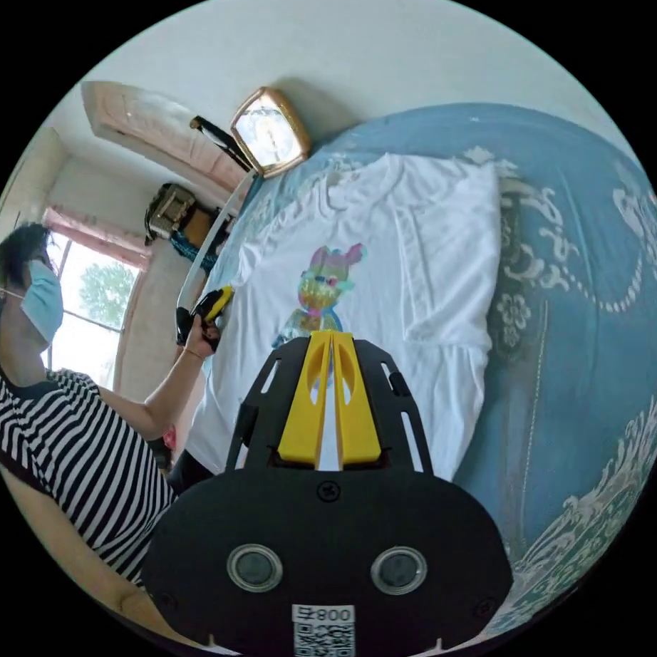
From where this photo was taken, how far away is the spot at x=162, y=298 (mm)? 2311 mm
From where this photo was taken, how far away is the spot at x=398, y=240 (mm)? 269 mm
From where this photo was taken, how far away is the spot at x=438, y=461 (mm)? 156 mm
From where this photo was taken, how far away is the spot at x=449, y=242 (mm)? 218 mm
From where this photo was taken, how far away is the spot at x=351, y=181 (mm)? 384 mm
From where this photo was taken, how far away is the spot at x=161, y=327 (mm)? 2407 mm
